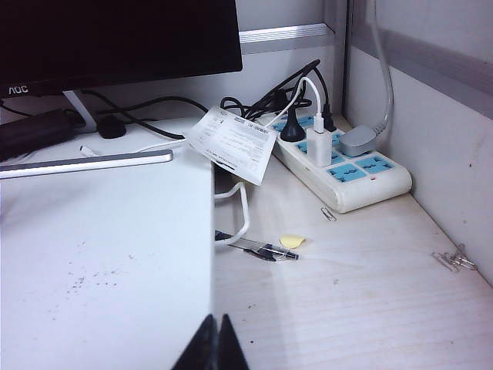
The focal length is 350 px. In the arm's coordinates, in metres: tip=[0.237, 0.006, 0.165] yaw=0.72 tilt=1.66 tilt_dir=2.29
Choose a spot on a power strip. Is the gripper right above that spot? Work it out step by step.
Power strip: pixel (339, 158)
Spot straight below the gripper: below the picture
Error right in the picture ≈ 0.104 m
Error up in the picture ≈ 0.353 m
Picture right, in the arm's axes = (cos(yaw), sin(yaw)) = (cos(0.72), sin(0.72)) = (0.752, 0.659)
Picture up, in the arm's axes = (-sin(yaw), cos(yaw)) = (-0.659, 0.752)
Move = error right × picture right + error up × picture up = 0.104 × (0.752, 0.659) + 0.353 × (-0.659, 0.752) = (-0.154, 0.334) m
Goal = tip + move = (0.237, 0.006) + (-0.154, 0.334) = (0.083, 0.340) m
Distance to move = √((-0.154)² + 0.334²) = 0.368 m
Lined up (within 0.02 m)? 0.368 ≥ 0.02, so no
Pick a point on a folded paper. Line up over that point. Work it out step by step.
Folded paper: pixel (230, 142)
Spot straight below the gripper: below the picture
Error right in the picture ≈ -0.032 m
Error up in the picture ≈ 0.354 m
Picture right, in the arm's axes = (cos(yaw), sin(yaw)) = (cos(0.72), sin(0.72)) = (0.752, 0.659)
Picture up, in the arm's axes = (-sin(yaw), cos(yaw)) = (-0.659, 0.752)
Move = error right × picture right + error up × picture up = -0.032 × (0.752, 0.659) + 0.354 × (-0.659, 0.752) = (-0.257, 0.245) m
Goal = tip + move = (0.237, 0.006) + (-0.257, 0.245) = (-0.020, 0.251) m
Distance to move = √((-0.257)² + 0.245²) = 0.355 m
Lined up before moving (within 0.02 m)? 0.355 ≥ 0.02, so no
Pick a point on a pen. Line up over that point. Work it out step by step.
Pen: pixel (262, 250)
Spot straight below the gripper: below the picture
Error right in the picture ≈ 0.001 m
Error up in the picture ≈ 0.223 m
Picture right, in the arm's axes = (cos(yaw), sin(yaw)) = (cos(0.72), sin(0.72)) = (0.752, 0.659)
Picture up, in the arm's axes = (-sin(yaw), cos(yaw)) = (-0.659, 0.752)
Move = error right × picture right + error up × picture up = 0.001 × (0.752, 0.659) + 0.223 × (-0.659, 0.752) = (-0.146, 0.168) m
Goal = tip + move = (0.237, 0.006) + (-0.146, 0.168) = (0.091, 0.174) m
Distance to move = √((-0.146)² + 0.168²) = 0.223 m
Lined up before moving (within 0.02 m)? 0.223 ≥ 0.02, so no
